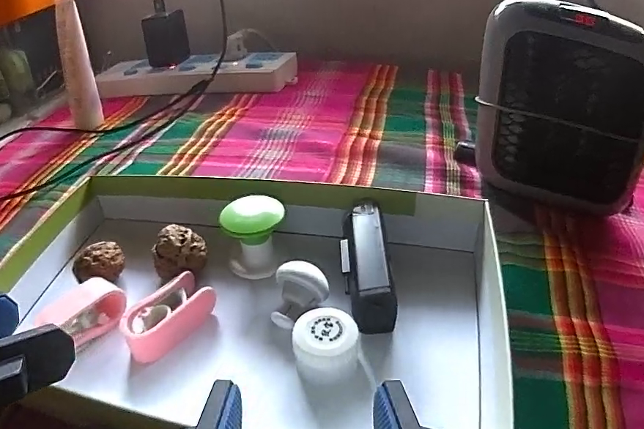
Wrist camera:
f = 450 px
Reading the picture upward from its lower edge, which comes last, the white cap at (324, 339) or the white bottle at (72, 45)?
the white bottle
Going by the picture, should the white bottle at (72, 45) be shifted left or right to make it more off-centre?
left
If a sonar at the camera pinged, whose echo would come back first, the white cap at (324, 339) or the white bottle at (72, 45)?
the white cap
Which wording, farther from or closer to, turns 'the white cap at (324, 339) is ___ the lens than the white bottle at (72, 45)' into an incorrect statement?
farther from
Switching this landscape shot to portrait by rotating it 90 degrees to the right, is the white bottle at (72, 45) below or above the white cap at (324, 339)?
above
